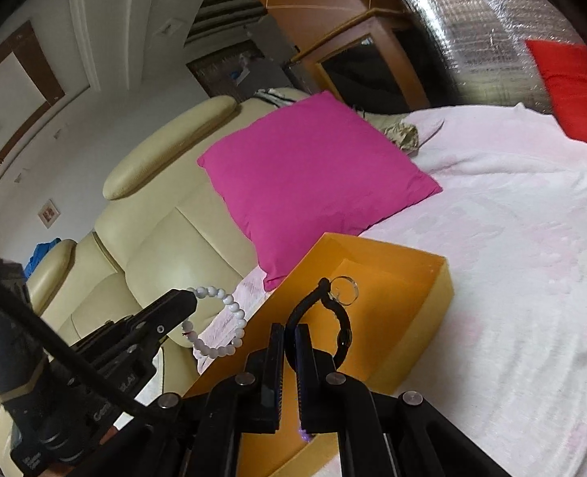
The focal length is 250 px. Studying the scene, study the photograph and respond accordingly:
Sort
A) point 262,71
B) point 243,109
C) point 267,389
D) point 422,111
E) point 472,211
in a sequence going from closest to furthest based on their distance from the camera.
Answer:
point 267,389, point 472,211, point 422,111, point 243,109, point 262,71

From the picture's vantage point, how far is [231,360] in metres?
0.312

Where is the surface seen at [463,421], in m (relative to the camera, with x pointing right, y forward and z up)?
(0.147, 0.128, -0.148)

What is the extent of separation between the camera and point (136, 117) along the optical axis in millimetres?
3049

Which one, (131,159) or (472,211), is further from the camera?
(131,159)

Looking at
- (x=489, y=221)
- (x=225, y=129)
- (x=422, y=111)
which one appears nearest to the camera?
(x=489, y=221)

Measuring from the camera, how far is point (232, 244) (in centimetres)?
52.4

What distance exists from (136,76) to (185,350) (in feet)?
13.764

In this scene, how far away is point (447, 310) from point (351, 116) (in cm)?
44.2

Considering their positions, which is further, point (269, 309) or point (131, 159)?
point (131, 159)

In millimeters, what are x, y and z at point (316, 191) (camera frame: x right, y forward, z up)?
(40, 427, 82)

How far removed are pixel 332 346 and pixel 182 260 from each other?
385 mm

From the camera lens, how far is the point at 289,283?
1.130 ft

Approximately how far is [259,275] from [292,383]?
0.266m

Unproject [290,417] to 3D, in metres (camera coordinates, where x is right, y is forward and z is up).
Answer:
(-0.002, 0.229, -0.202)

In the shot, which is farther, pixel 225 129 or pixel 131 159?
pixel 225 129

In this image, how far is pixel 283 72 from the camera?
3.708 m

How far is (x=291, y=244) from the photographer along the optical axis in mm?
423

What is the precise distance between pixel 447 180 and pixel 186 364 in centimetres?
71.2

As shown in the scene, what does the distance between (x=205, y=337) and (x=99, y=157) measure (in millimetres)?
3924

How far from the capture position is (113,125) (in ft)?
9.340

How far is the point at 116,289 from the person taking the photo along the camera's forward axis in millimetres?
600

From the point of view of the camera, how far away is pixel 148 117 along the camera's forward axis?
316.6 centimetres
